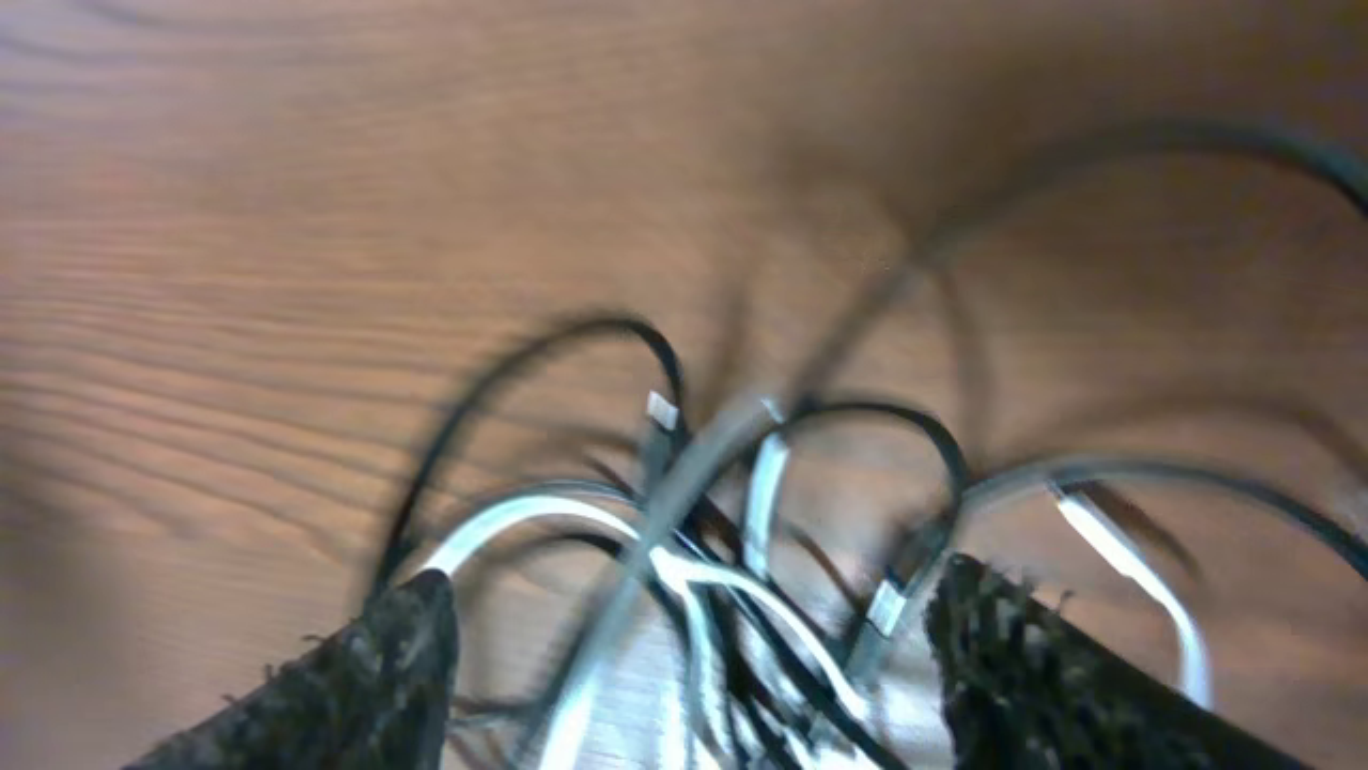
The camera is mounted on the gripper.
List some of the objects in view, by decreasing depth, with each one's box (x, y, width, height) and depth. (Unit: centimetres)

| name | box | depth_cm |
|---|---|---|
| white cable | [419, 494, 445, 220] | 23.4 |
| white cable | [663, 575, 57, 195] | 20.7 |
| gray cable | [537, 398, 239, 372] | 20.3 |
| black cable | [705, 592, 97, 178] | 20.2 |
| white cable | [742, 404, 49, 174] | 20.0 |
| black cable | [789, 120, 579, 286] | 19.0 |
| white cable | [1052, 486, 162, 224] | 17.4 |

